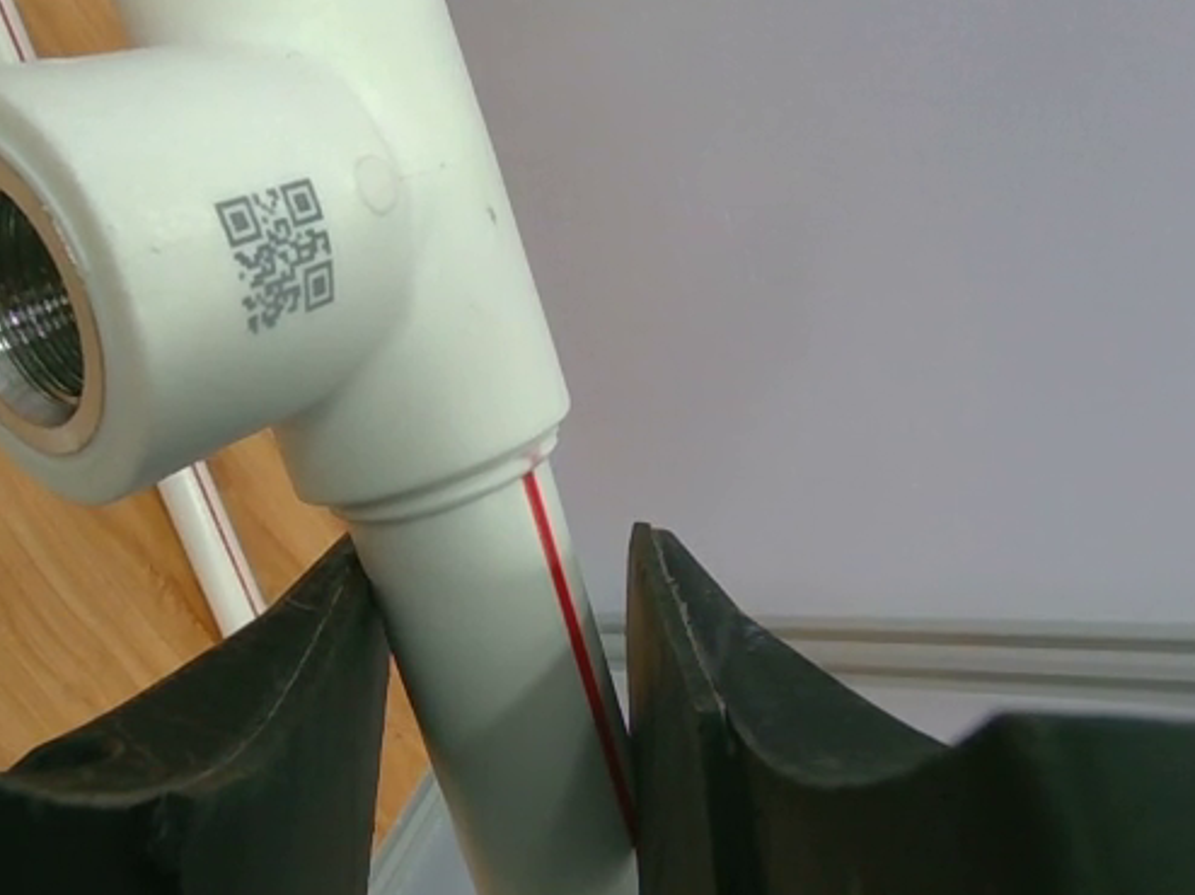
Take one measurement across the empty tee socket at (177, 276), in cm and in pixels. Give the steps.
Actual size ~ 3.4 cm
Opposite edges: (83, 58), (245, 433)
Size in pixels = sqrt((245 - 83)**2 + (433 - 58)**2) = 408 px
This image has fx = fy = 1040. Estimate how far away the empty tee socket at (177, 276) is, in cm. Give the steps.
Distance from the camera = focal length * actual size / size in pixels = 1040 * 3.4 / 408 = 8.7 cm
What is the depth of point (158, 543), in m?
0.518
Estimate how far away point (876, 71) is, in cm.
43.4
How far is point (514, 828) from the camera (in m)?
0.126
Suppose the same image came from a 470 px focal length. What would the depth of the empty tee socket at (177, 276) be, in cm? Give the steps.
Distance from the camera = focal length * actual size / size in pixels = 470 * 3.4 / 408 = 3.9 cm
